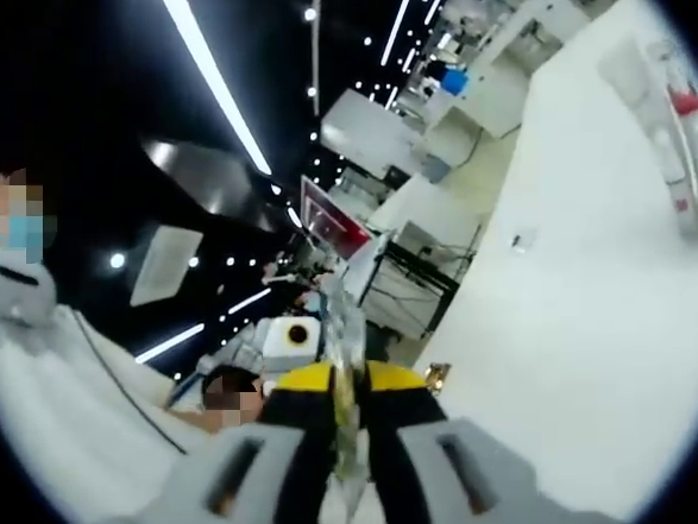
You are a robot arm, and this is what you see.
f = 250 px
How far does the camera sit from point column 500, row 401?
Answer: 0.233 m
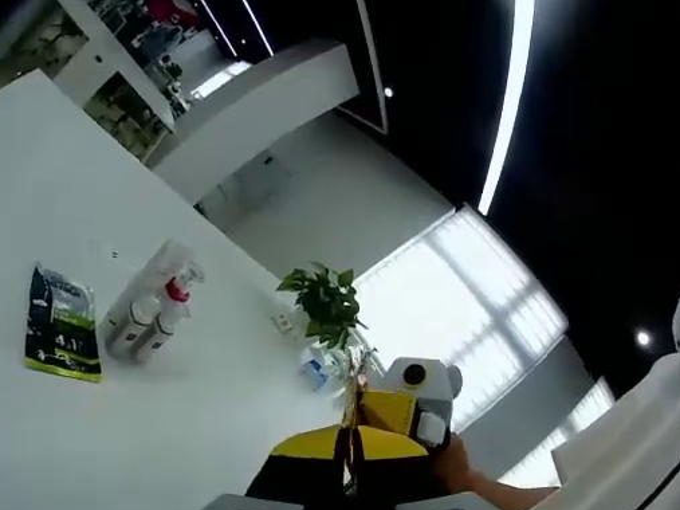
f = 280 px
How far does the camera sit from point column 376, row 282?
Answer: 2.677 m
